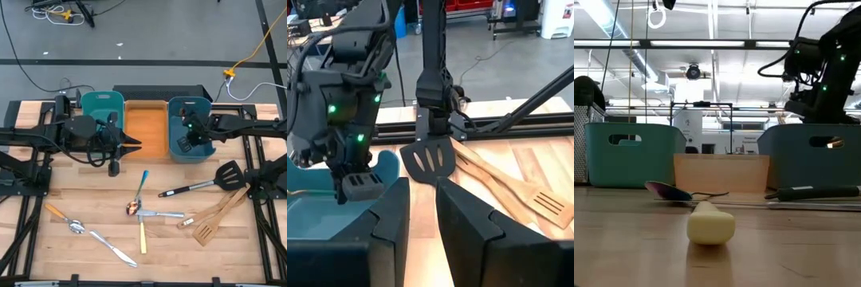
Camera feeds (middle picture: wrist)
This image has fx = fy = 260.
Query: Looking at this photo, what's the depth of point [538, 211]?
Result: 0.488 m.
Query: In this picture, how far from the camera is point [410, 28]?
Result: 4.371 m or so.
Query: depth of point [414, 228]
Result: Point [414, 228] sits about 0.473 m away.
